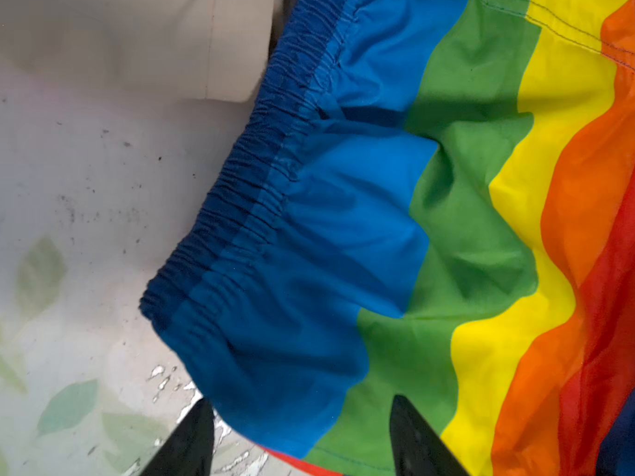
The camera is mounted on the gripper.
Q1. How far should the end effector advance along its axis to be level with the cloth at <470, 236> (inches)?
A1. 3.2in

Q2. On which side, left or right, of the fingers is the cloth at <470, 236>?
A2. right

